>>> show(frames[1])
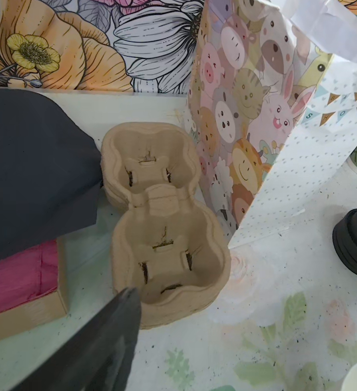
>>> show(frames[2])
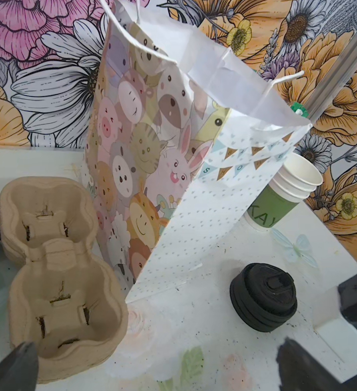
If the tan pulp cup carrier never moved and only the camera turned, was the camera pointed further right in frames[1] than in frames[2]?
no
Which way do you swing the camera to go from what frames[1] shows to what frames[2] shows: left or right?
right
